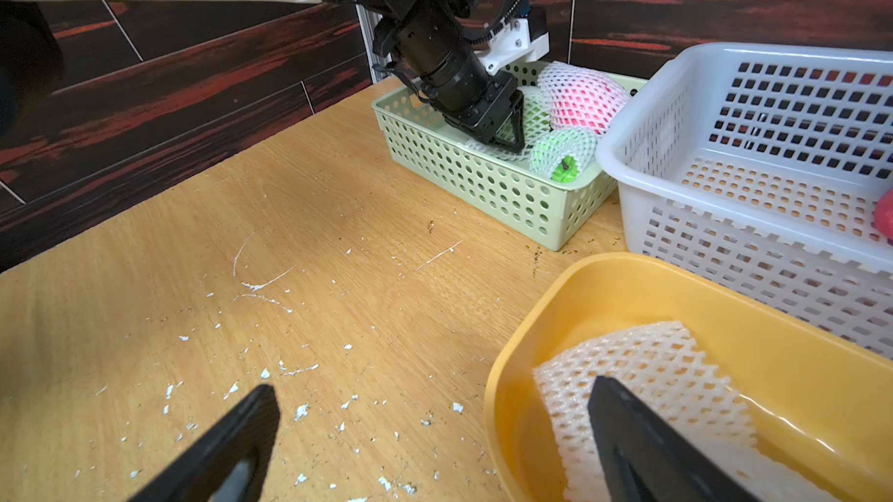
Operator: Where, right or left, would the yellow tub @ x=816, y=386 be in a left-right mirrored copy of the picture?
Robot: left
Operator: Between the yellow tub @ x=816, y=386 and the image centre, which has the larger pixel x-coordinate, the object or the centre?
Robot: the object
